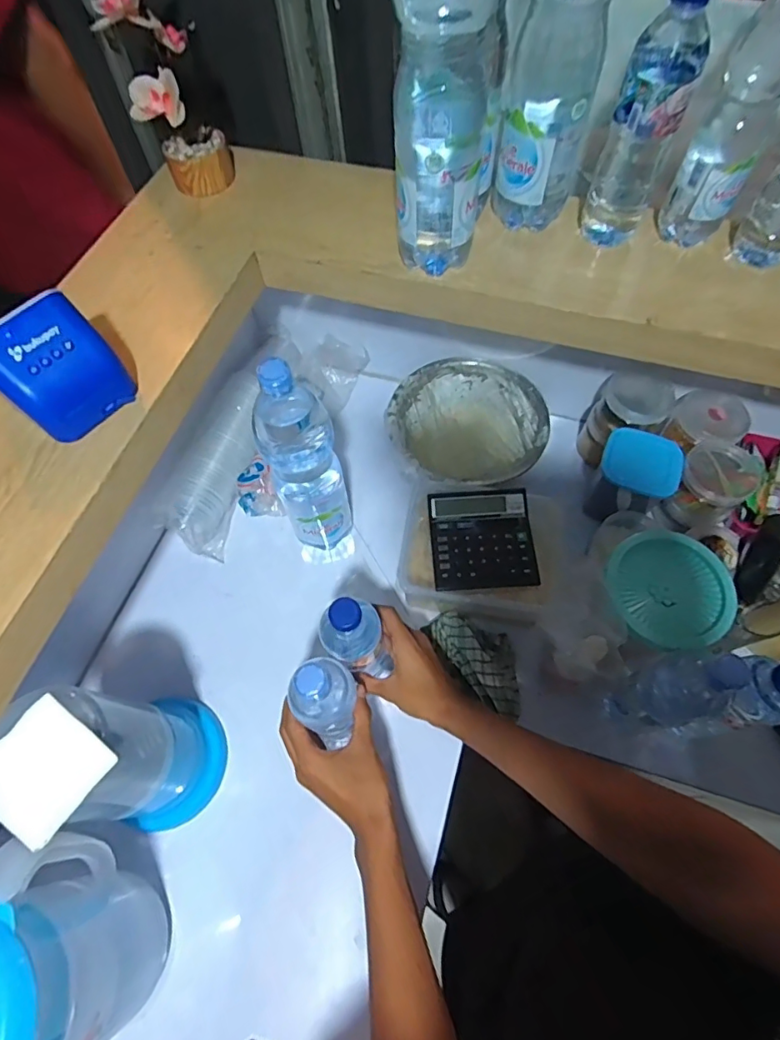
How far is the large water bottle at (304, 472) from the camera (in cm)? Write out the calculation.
Endpoints: (276, 357), (323, 563)
Actual size ≈ 25.6 cm
Apparent size = √((323 − 276)² + (563 − 357)²) = 211 px
Focal length ≈ 510 px
Depth = focal length × actual size / apparent size = 510 × 25.6 / 211 = 61.9 cm
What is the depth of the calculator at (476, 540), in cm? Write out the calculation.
Endpoints: (429, 540), (533, 540)
Actual size ≈ 13.0 cm
Apparent size = 533 − 429 = 104 px
Depth = focal length × actual size / apparent size = 510 × 13.0 / 104 = 63.8 cm
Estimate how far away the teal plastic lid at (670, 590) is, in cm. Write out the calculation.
Endpoints: (605, 589), (735, 590)
Actual size ≈ 14.5 cm
Apparent size = √((735 − 605)² + (590 − 589)²) = 130 px
Depth = focal length × actual size / apparent size = 510 × 14.5 / 130 = 56.9 cm
